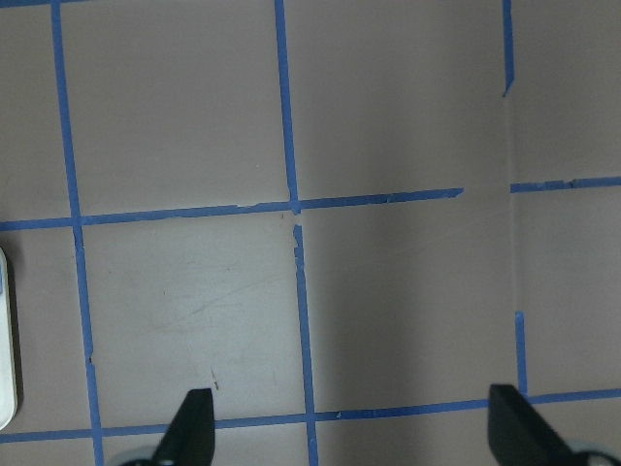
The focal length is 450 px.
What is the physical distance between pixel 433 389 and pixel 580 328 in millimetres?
179

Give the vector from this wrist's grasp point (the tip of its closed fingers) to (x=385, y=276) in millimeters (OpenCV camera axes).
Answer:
(68, -12, 339)

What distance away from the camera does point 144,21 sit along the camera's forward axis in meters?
0.482

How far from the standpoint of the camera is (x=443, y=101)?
489 millimetres

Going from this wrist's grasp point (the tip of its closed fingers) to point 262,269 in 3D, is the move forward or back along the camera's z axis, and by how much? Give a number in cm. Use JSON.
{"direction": "forward", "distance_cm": 33.8}

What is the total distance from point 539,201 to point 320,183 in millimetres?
242

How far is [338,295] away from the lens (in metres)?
0.500

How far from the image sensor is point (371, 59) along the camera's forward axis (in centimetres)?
48.6

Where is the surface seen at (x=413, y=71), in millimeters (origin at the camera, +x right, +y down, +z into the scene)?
(109, -177, 487)

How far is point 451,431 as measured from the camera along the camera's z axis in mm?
509

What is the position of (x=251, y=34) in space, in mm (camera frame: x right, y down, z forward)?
(-66, -215, 483)

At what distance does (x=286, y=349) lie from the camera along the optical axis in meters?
0.503

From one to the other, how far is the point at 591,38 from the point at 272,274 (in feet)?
1.418

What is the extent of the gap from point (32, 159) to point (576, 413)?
66.9 centimetres

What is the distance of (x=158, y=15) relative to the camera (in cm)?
48.2

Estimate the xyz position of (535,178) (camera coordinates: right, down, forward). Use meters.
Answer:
(0.244, -0.062, 0.494)

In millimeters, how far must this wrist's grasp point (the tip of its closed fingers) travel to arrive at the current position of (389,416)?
385

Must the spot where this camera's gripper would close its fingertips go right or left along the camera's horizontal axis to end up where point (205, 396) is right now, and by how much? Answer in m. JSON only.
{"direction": "left", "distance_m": 0.046}

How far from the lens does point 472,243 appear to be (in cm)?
49.8

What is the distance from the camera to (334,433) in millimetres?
509

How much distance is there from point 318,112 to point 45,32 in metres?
0.306

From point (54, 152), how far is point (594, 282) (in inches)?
24.10
